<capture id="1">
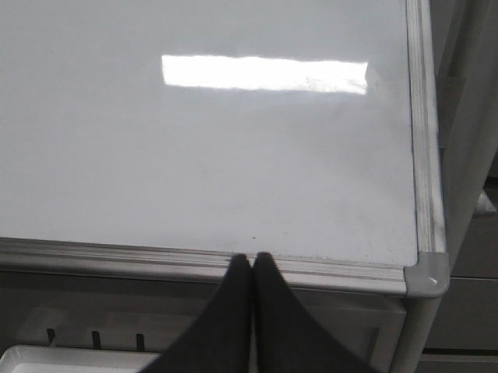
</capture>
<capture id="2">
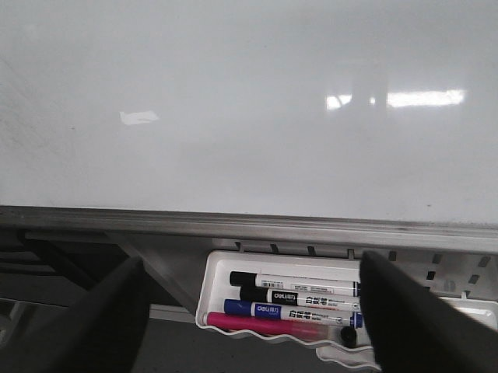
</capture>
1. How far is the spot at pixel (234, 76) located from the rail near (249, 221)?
10.7 cm.
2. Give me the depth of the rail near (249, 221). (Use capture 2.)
29.0 cm.
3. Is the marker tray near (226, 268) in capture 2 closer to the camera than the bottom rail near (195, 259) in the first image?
Nope.
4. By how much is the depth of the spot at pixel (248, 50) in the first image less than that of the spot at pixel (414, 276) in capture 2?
10.7 cm.
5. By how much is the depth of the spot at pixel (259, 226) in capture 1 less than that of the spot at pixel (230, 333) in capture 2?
13.8 cm.
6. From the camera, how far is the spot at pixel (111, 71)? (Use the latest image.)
29.0 cm.
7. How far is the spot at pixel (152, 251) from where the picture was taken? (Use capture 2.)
47.6 cm.
